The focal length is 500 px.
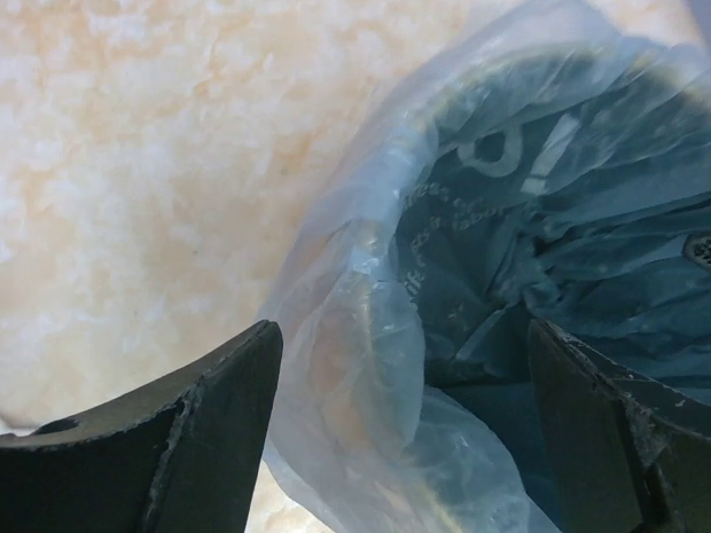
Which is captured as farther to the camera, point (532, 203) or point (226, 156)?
point (226, 156)

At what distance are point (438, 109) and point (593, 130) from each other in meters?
0.101

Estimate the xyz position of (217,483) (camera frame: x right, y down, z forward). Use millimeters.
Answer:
(-28, 44, 103)

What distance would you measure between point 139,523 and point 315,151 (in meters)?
0.399

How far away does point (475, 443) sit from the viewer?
0.170m

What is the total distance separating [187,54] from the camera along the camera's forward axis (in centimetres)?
43.8

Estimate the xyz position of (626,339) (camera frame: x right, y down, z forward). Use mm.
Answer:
(177, 48, 306)

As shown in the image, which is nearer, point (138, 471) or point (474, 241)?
point (138, 471)

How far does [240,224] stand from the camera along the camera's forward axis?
42.4cm

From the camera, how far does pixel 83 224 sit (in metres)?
0.399

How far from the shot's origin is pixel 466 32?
50.4 centimetres

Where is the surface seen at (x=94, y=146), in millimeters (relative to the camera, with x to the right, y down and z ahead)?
(-204, -95, 410)

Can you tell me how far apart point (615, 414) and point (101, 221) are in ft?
1.325

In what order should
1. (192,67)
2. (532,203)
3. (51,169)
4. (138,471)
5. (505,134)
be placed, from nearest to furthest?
(138,471), (505,134), (532,203), (51,169), (192,67)

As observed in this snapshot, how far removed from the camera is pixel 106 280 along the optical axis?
1.297 ft

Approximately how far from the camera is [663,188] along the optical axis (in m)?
0.241

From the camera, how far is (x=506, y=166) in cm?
27.4

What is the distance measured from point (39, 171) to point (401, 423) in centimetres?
37.4

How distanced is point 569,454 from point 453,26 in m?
0.493

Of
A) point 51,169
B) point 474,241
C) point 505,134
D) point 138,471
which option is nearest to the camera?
point 138,471

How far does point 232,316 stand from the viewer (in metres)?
0.410

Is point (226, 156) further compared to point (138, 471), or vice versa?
point (226, 156)

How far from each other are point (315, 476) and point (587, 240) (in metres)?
0.237
